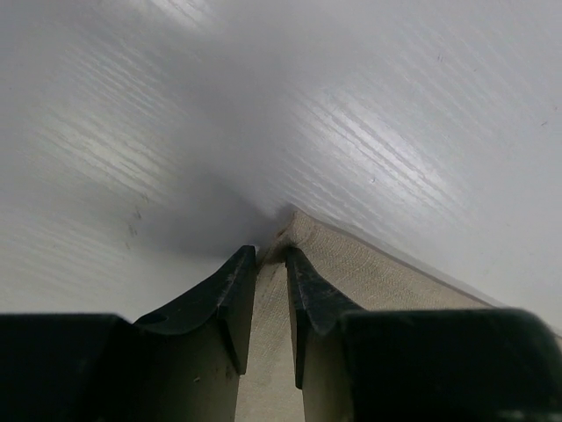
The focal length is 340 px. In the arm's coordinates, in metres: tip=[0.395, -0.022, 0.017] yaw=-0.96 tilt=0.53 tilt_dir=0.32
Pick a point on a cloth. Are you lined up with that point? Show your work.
Cloth: at (375, 280)
Where the gripper would land: (269, 252)
Offset right in the picture ≈ 0.053 m
Offset up in the picture ≈ -0.024 m
Picture right, in the arm's axes = (cos(yaw), sin(yaw)) = (cos(-0.96), sin(-0.96)) = (0.574, -0.819)
Picture up, in the arm's axes = (-sin(yaw), cos(yaw)) = (0.819, 0.574)
Move = offset right · picture right + offset up · picture up = 0.053 · (0.574, -0.819) + (-0.024) · (0.819, 0.574) = (0.011, -0.057) m
Goal = tip + move = (0.395, -0.022) + (0.011, -0.057) = (0.406, -0.079) m
Length of the move = √(0.011² + (-0.057)²) = 0.058 m
Lined up (within 0.02 m)? 0.058 ≥ 0.02, so no
